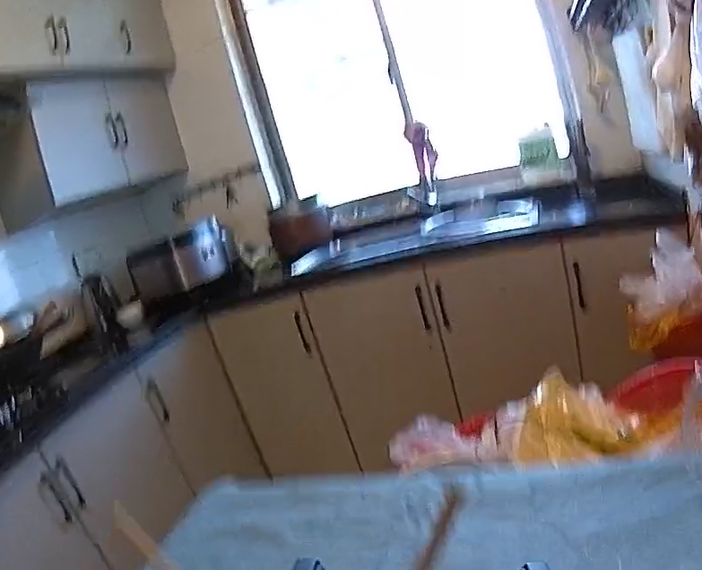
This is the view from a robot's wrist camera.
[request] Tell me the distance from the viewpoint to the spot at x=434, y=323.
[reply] About 1491 millimeters.
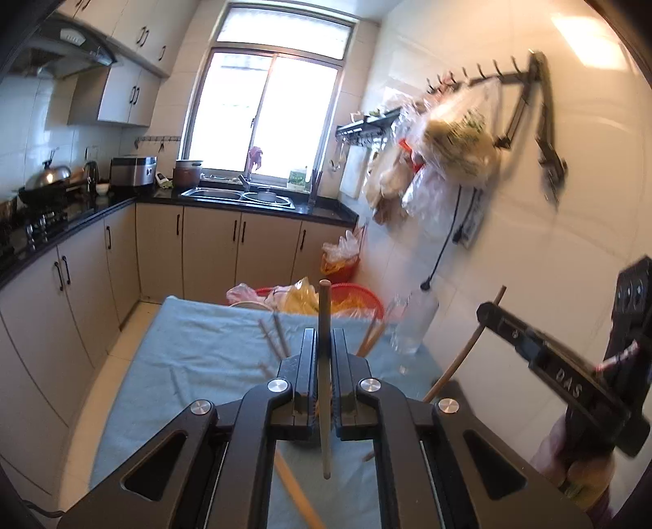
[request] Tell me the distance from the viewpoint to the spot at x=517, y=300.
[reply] About 477 millimeters.
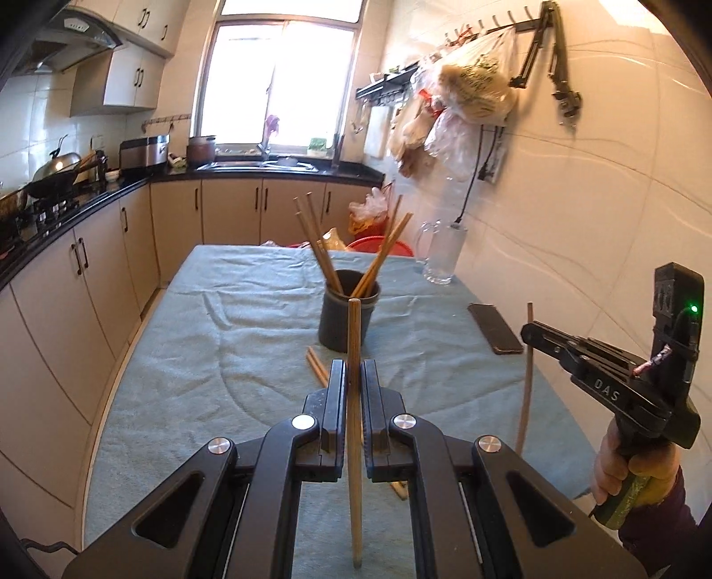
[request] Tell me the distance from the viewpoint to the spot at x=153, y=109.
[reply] About 1260 millimeters.
